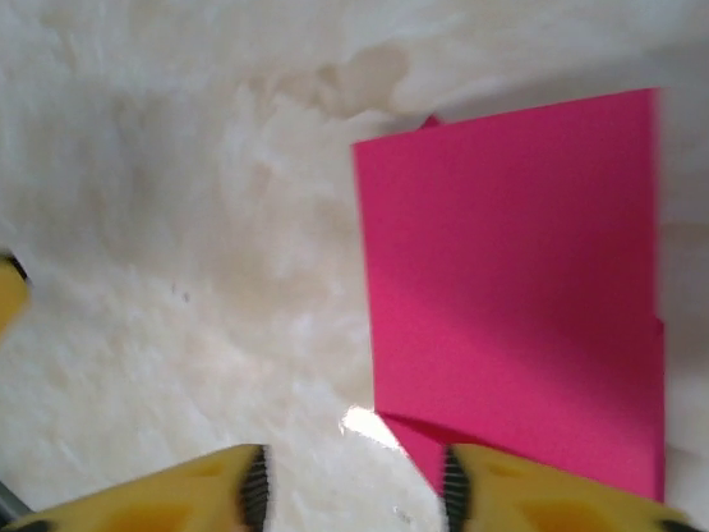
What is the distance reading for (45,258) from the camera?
31.0cm

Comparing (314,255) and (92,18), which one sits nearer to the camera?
(314,255)

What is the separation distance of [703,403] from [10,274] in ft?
0.702

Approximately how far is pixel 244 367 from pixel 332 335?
0.051 meters

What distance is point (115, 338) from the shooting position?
27.2cm

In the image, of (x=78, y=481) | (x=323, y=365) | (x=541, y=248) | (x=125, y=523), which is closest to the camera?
(x=125, y=523)

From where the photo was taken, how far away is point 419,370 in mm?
170

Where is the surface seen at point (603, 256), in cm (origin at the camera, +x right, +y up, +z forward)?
(6.7, 0.3, 13.4)

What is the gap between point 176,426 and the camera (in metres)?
0.246

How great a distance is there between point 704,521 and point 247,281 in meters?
0.176

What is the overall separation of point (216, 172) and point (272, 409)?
0.108 m

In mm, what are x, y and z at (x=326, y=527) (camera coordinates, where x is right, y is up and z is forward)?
(-11, -105, 198)

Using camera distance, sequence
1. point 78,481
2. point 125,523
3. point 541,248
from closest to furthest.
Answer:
point 125,523
point 541,248
point 78,481

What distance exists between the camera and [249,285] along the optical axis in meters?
0.218

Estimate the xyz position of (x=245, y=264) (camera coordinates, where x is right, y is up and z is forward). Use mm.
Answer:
(-47, 1, 219)

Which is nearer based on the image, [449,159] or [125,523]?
[125,523]

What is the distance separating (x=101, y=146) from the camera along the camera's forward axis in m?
0.275

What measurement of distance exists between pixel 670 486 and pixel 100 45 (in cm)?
32.0

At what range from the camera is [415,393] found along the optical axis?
0.172 meters

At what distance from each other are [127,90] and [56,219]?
9.7cm

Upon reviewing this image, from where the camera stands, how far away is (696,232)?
13.2 centimetres

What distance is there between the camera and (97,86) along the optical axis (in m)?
0.276
